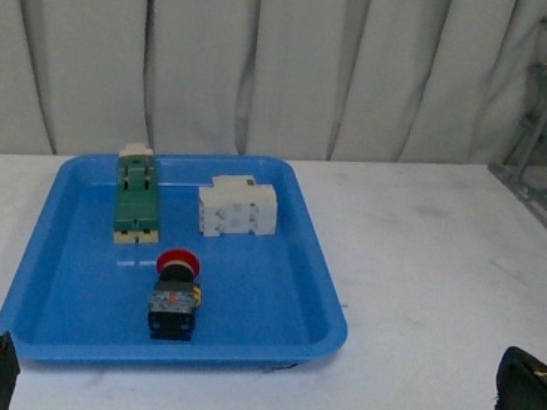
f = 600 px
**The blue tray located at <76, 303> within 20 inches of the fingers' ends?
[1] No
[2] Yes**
[2]

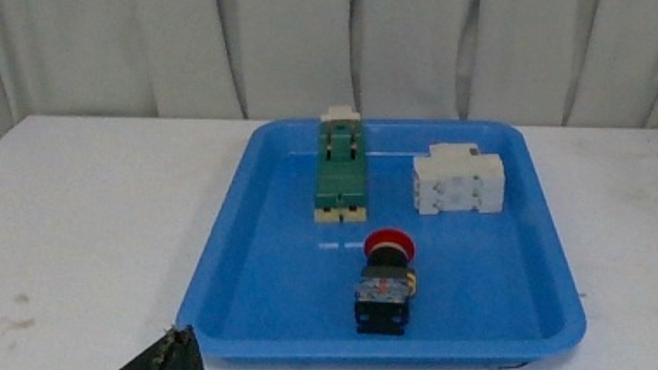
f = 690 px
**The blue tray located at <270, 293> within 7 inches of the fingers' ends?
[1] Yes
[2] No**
[2]

